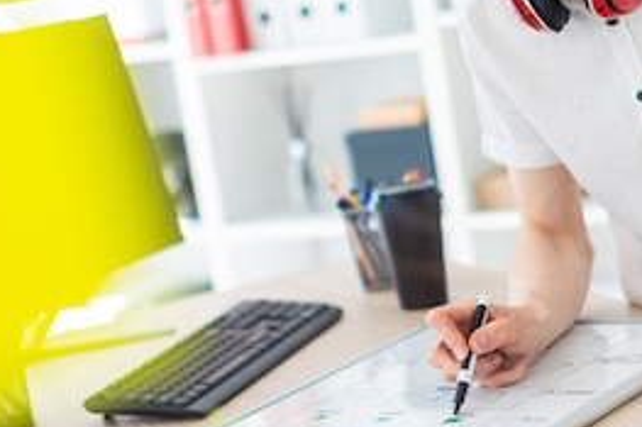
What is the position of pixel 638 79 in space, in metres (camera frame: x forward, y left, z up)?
(2.06, -0.36, 0.15)

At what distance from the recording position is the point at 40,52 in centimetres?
249

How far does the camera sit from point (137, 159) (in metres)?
2.54

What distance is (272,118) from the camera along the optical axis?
391 cm

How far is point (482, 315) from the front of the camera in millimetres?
1908

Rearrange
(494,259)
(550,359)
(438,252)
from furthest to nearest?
(494,259), (438,252), (550,359)

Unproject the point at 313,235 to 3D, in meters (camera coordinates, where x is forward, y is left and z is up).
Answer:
(3.64, 0.01, -0.04)

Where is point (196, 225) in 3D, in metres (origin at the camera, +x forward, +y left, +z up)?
(3.85, 0.26, -0.03)

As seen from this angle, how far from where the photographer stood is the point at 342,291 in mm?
2532

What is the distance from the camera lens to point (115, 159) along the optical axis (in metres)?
2.53

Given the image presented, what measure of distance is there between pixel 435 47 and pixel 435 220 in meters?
1.11

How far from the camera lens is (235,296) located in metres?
2.62

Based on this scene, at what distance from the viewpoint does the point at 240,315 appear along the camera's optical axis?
2.42 metres

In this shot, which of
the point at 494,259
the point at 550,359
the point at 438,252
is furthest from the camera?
the point at 494,259

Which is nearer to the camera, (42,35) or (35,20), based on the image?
(42,35)

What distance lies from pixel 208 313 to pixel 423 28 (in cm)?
99

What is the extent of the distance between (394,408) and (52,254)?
0.73m

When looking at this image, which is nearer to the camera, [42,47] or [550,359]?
[550,359]

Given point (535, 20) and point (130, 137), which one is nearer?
point (535, 20)

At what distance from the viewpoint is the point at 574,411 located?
1727 millimetres

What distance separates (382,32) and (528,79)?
146 cm

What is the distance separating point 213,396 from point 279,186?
1.86m

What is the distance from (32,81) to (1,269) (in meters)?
0.26
